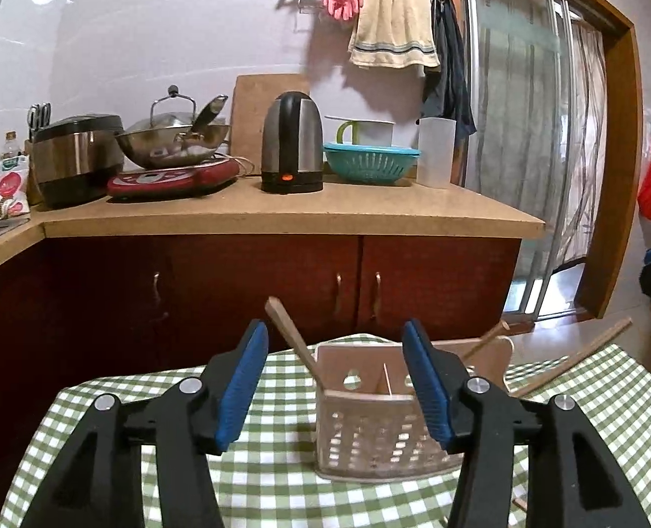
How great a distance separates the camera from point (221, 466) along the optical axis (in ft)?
0.864

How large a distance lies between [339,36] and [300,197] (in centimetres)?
69.5

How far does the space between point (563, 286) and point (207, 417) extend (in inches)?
95.18

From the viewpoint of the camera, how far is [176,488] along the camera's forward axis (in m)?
0.045

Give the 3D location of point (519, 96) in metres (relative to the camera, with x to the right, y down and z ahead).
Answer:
(1.005, -0.861, 1.175)

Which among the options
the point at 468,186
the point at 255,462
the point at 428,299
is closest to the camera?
the point at 255,462

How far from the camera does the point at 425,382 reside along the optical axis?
0.277ft

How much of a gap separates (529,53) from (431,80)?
886 millimetres

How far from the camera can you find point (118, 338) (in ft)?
1.957

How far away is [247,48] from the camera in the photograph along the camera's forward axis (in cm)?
84.3

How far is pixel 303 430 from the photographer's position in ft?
1.054

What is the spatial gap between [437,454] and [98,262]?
2.234 ft

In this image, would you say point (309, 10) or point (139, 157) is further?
point (309, 10)

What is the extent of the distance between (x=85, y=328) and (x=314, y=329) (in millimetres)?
585

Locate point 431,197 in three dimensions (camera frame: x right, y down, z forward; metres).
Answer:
(0.254, -0.157, 0.692)

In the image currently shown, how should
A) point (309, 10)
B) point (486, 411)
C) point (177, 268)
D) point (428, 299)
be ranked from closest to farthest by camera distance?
point (486, 411)
point (177, 268)
point (428, 299)
point (309, 10)

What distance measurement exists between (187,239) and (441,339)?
57.9cm

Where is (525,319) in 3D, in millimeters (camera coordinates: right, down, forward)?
(1172, 339, 1509)

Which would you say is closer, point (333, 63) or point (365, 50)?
point (365, 50)

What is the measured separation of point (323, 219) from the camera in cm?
50.9

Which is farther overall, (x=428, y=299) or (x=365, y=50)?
(x=365, y=50)

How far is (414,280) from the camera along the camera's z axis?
1.919 feet

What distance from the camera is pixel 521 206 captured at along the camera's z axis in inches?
55.23
